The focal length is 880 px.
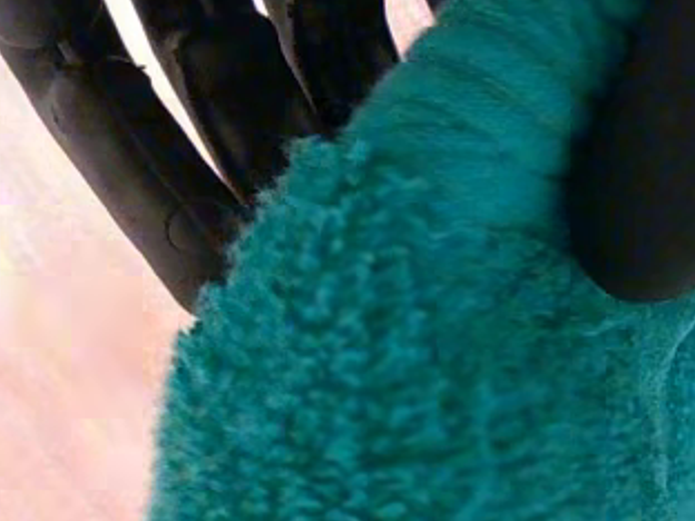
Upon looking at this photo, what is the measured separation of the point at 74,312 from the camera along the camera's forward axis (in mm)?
548

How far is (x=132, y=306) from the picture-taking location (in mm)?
550

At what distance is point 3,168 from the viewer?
1.850 feet

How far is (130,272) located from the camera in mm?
555

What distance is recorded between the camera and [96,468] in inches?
20.90

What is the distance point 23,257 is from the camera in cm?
55.4

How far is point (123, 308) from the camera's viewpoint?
21.64 inches

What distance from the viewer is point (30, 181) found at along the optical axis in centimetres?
56.3

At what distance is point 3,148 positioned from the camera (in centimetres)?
56.6
